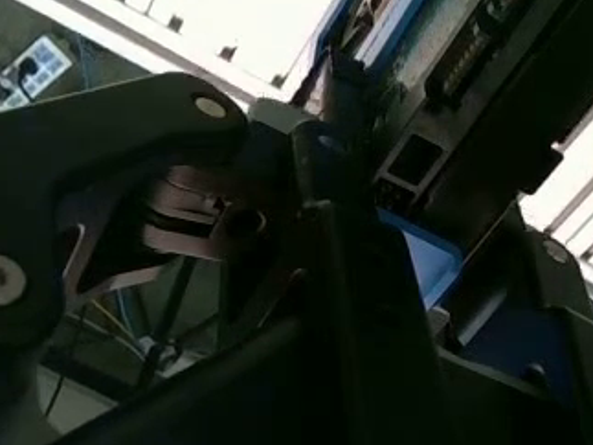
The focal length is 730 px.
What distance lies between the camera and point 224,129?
0.11 meters

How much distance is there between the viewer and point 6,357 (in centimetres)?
6.9

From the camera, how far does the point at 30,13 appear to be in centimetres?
140.3

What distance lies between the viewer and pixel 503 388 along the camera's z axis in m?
0.09

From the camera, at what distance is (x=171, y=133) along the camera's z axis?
10.3 centimetres

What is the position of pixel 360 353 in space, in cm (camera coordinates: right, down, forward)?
(0.7, 1.4, 7.9)

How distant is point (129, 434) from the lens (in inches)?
2.70

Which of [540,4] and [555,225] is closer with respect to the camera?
[540,4]

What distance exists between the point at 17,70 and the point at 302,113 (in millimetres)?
1452

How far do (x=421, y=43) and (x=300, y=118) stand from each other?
0.03 m

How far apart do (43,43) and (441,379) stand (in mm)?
1467

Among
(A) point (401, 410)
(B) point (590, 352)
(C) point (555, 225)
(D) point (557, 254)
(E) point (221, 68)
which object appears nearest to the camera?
(A) point (401, 410)

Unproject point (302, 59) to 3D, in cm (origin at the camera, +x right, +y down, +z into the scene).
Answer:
(0.4, -11.2, 49.9)

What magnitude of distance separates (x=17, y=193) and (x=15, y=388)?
0.02m

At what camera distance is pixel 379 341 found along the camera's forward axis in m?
0.08

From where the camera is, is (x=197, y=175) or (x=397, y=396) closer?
(x=397, y=396)

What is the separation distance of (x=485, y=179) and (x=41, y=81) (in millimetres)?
1466

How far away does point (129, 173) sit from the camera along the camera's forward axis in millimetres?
98

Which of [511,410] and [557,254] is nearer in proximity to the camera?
[511,410]

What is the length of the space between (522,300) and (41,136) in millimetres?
78

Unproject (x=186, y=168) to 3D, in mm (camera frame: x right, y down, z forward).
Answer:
(-16, -8, 109)

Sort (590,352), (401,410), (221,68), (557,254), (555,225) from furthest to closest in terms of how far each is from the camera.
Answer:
(555,225) > (221,68) > (557,254) > (590,352) > (401,410)

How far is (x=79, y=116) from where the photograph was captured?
9.9 cm
